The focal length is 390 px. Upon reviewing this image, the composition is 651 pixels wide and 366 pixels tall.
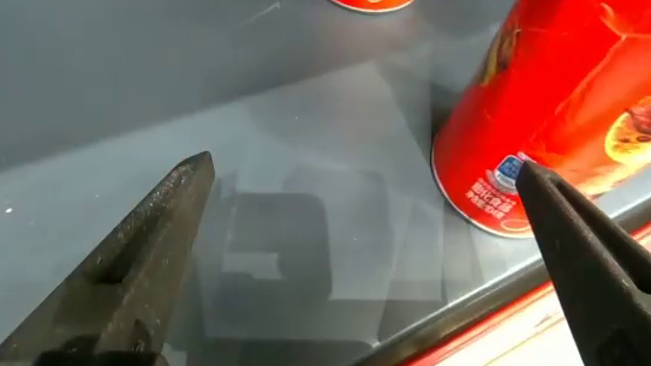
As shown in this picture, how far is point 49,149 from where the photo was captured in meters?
0.169

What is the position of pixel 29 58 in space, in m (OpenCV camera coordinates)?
(-0.142, -0.060, 0.192)

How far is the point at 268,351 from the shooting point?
0.453 ft

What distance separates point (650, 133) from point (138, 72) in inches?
7.93

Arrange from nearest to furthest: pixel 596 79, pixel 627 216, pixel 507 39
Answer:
1. pixel 596 79
2. pixel 507 39
3. pixel 627 216

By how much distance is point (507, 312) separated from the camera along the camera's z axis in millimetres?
150

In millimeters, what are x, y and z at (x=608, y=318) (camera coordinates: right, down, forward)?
(61, 29, 82)

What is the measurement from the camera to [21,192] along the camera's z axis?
6.27 inches

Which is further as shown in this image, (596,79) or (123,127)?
(123,127)

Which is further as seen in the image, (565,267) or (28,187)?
(28,187)

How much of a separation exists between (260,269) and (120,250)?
0.232 ft

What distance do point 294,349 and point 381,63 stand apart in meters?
0.147

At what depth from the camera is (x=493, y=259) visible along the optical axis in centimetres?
16.0

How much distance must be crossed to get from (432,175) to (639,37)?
3.98 inches

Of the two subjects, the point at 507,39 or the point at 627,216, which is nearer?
the point at 507,39

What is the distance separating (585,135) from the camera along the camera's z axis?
10.4 centimetres

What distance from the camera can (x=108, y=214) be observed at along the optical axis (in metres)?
0.158

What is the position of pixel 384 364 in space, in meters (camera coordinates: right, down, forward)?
(0.022, 0.066, 0.140)

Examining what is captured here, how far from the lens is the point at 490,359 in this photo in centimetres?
14.2

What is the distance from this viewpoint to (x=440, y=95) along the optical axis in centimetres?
20.1

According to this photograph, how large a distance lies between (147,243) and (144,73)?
0.132m

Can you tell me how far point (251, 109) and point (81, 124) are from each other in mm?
75

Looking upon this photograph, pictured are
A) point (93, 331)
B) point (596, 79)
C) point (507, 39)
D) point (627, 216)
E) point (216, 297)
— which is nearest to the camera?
point (93, 331)
